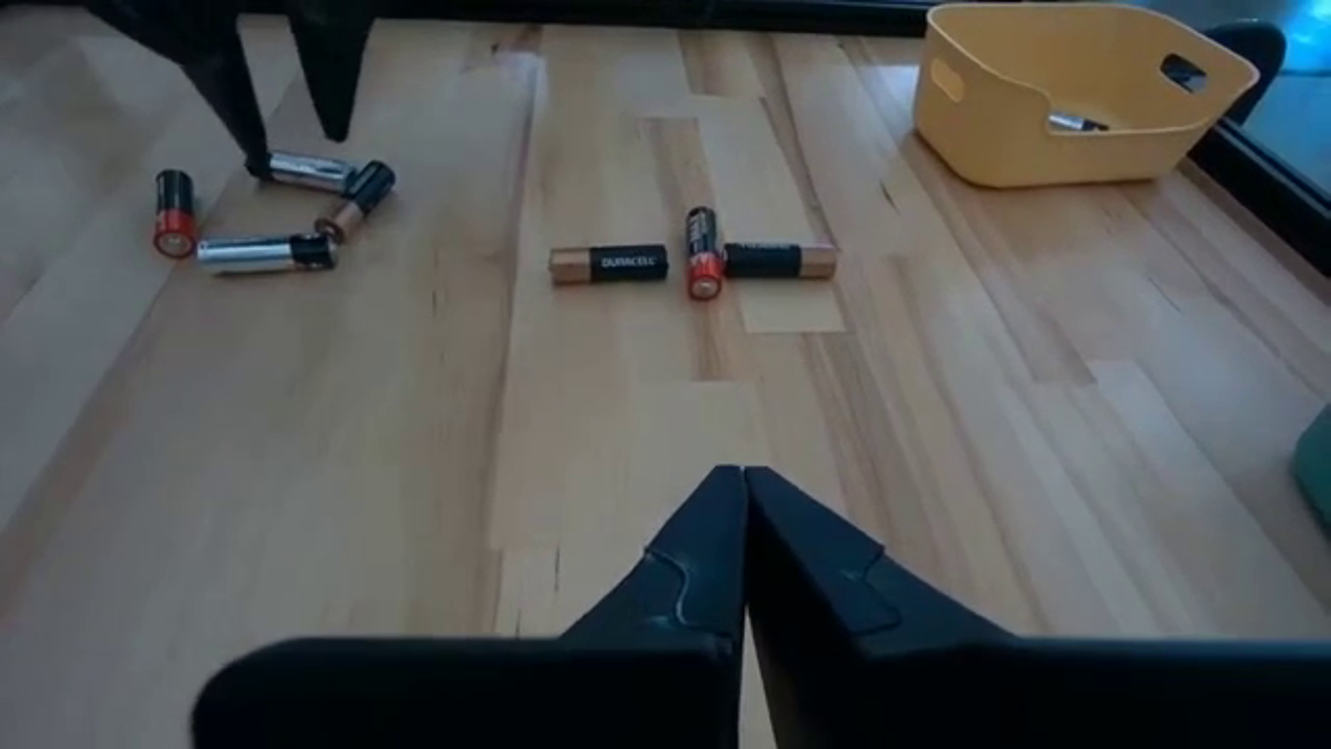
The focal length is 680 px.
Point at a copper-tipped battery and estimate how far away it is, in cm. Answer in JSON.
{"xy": [755, 259], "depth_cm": 28.8}
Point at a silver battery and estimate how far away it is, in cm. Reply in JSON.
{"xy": [298, 169], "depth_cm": 31.1}
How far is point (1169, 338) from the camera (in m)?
0.287
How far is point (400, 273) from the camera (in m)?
0.282
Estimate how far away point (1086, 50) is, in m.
0.401
